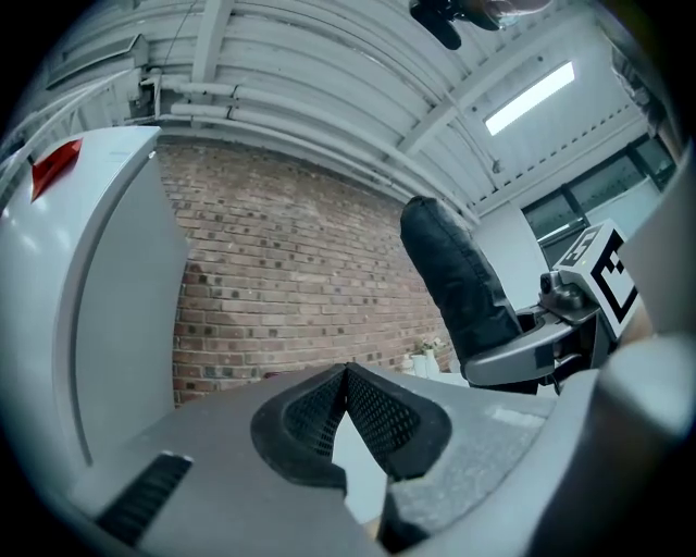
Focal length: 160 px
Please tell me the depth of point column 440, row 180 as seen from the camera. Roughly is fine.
202 centimetres
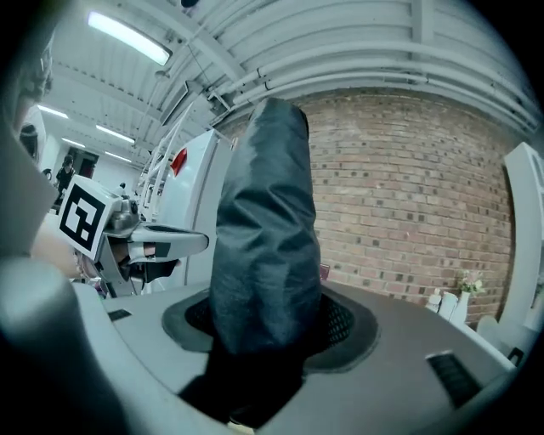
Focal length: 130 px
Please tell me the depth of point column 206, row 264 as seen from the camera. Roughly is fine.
61 centimetres
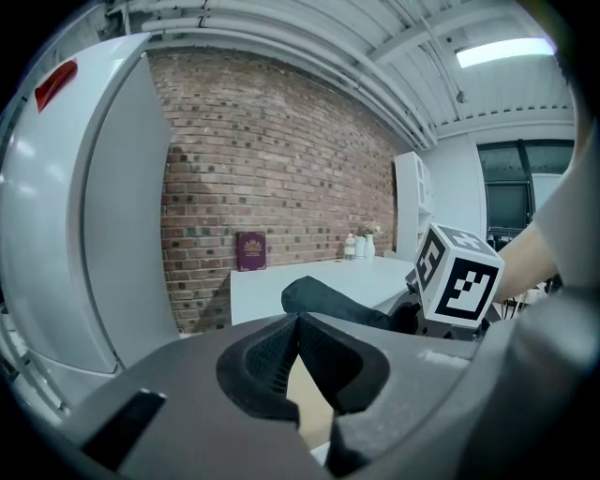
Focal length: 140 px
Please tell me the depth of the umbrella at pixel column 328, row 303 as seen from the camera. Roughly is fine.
17 centimetres
